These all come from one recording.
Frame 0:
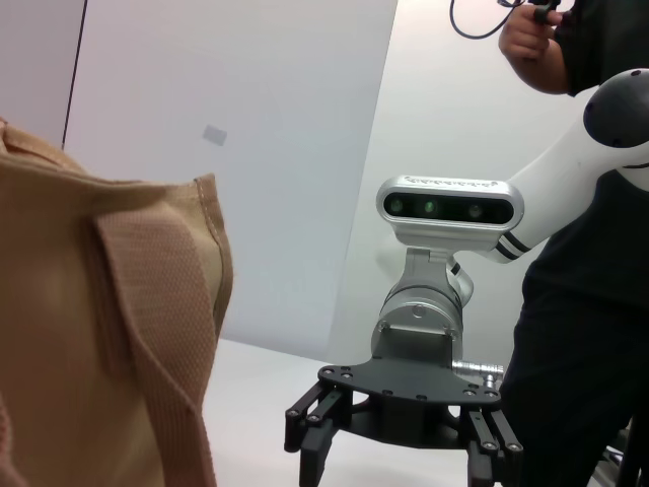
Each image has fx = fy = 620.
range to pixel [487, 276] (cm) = 173.8
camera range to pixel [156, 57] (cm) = 81.5
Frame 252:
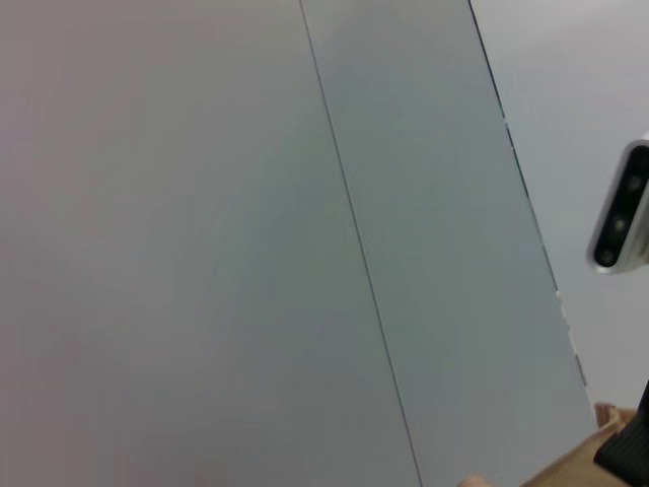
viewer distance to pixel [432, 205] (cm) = 75.1
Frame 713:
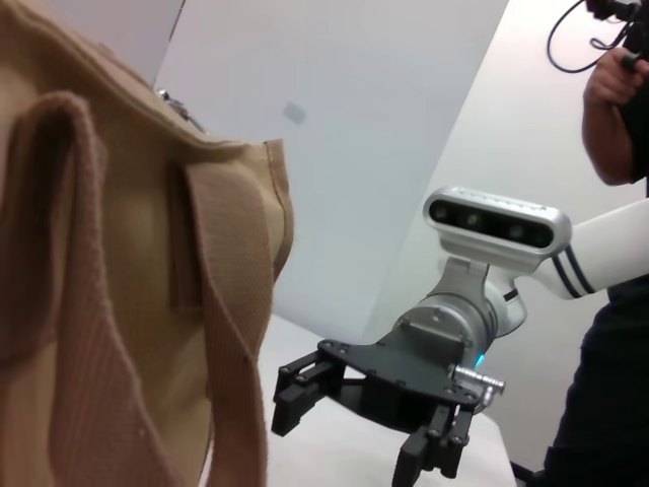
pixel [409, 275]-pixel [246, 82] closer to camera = pixel [246, 82]
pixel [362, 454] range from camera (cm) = 58.8
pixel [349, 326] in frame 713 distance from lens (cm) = 93.7
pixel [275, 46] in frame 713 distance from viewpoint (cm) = 87.5
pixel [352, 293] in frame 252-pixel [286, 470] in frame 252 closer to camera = pixel [286, 470] in frame 252
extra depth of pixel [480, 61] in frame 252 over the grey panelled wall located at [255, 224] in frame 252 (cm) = 41.0
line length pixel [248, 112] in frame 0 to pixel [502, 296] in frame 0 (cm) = 115.2
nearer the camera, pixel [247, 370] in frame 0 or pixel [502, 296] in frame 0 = pixel [247, 370] in frame 0
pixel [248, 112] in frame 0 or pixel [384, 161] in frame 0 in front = pixel [248, 112] in frame 0
